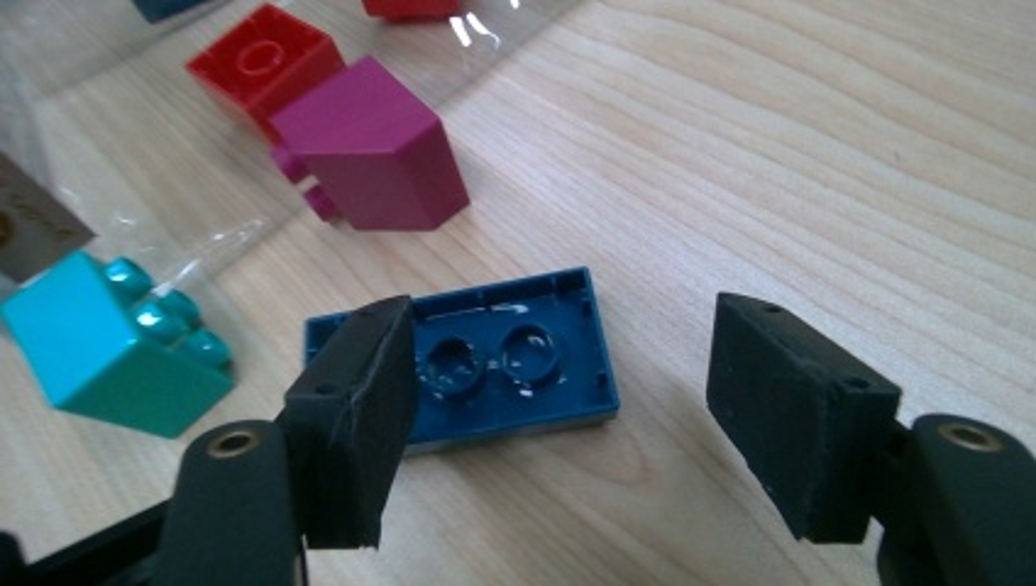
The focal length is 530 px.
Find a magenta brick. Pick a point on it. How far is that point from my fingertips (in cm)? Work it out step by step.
Where the fingertips would meet: pixel (559, 334), depth ≈ 11.2 cm
Magenta brick: pixel (372, 147), depth ≈ 11.5 cm
Ahead = object depth − fingertip depth = 11.5 − 11.2 = 0.3 cm
Right of the fingertips ≈ -4.0 cm
Down from the fingertips ≈ -4.0 cm
Distance = √(ahead² + right² + down²) = √(0.3² + (-4.0)² + (-4.0)²) = 5.7 cm
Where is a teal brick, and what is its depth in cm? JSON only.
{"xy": [106, 343], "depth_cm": 10.1}
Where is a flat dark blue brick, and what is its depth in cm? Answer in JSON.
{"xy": [514, 360], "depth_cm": 11.8}
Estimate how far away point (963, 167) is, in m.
0.128
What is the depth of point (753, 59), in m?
0.152
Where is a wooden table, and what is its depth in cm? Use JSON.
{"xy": [831, 159], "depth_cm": 13.4}
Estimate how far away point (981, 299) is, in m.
0.114
